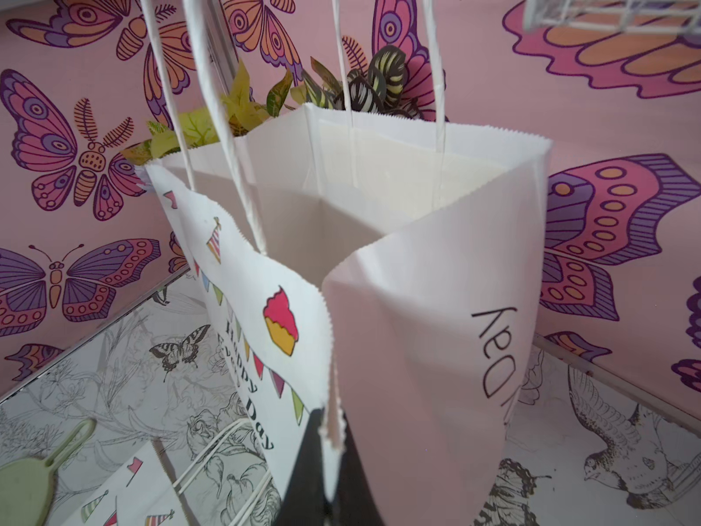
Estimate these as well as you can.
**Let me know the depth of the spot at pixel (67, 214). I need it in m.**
About 0.42m.

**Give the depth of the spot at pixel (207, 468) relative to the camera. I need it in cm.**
It's roughly 31cm from the lens.

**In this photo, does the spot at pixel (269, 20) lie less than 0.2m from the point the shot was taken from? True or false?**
false

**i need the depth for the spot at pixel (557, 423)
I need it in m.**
Depth: 0.31m.

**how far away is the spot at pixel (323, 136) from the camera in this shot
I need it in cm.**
That's 22cm.

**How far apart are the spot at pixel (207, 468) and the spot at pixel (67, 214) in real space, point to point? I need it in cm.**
Roughly 41cm in a straight line.

